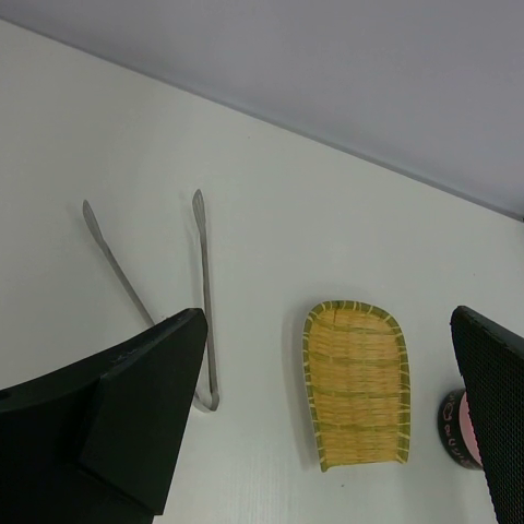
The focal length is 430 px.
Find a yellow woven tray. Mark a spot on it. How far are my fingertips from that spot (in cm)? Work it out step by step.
Where the fingertips would meet: at (324, 317), depth ≈ 14.9 cm
Yellow woven tray: at (354, 348), depth ≈ 60.1 cm
Ahead = object depth - fingertip depth = 60.1 - 14.9 = 45.2 cm
Right of the fingertips ≈ 4.4 cm
Down from the fingertips ≈ 10.2 cm
Straight-line distance = √(ahead² + right² + down²) = √(45.2² + 4.4² + 10.2²) = 46.5 cm
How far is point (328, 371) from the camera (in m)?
0.564
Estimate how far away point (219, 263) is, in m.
0.559
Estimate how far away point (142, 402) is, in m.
0.101
